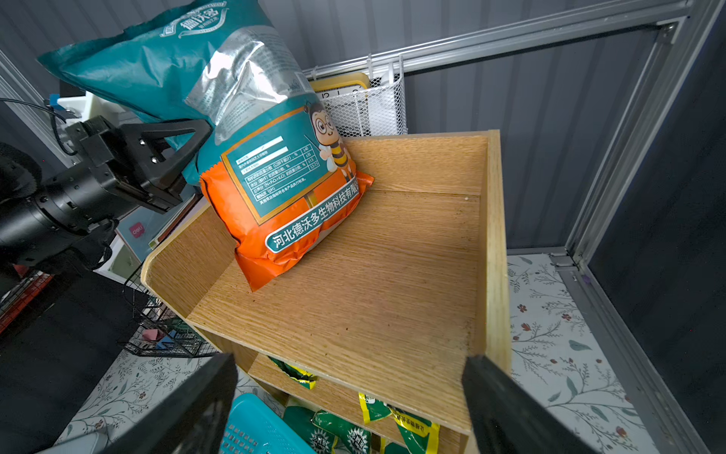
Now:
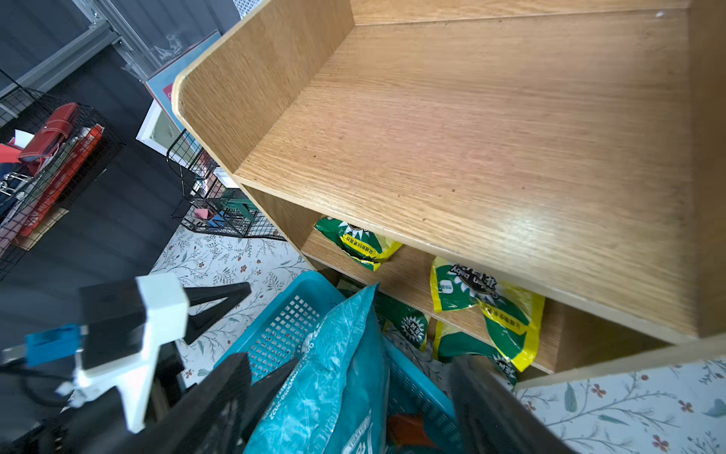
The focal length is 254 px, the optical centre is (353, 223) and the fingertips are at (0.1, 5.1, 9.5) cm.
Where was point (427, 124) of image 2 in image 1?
[334, 273]
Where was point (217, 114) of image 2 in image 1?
[176, 276]
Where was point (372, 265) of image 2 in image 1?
[308, 383]
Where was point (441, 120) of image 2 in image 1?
[344, 270]
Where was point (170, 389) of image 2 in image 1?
out of view
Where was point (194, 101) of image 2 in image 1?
[159, 271]
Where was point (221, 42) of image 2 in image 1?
[184, 226]
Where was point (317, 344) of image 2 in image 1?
out of view
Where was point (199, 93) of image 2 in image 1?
[164, 265]
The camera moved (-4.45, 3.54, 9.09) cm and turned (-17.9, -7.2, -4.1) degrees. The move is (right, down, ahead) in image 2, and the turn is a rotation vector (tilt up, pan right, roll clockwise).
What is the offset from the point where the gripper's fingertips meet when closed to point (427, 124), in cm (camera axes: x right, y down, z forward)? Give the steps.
In image 1: (334, 273)
Lens distortion: small, but non-square pixels can throw off triangulation
Depth by eye ≈ 20.5 cm
Right of the camera ≈ 6.0 cm
Down from the camera ≈ -7.4 cm
Offset = (right, down, depth) - fingertips = (6.0, -7.4, 20.5) - (0.1, 5.1, 9.5) = (5.9, -12.5, 11.0) cm
If I closed now, would that point be between the fingertips? no
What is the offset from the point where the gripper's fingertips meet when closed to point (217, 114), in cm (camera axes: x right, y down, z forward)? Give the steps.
In image 1: (176, 276)
Lens distortion: small, but non-square pixels can throw off triangulation
Depth by eye ≈ 21.3 cm
Right of the camera ≈ -11.4 cm
Down from the camera ≈ -8.5 cm
Offset = (right, down, depth) - fingertips = (-11.4, -8.5, 21.3) - (0.1, 5.1, 9.5) = (-11.5, -13.6, 11.8) cm
If I closed now, would that point be between the fingertips? no
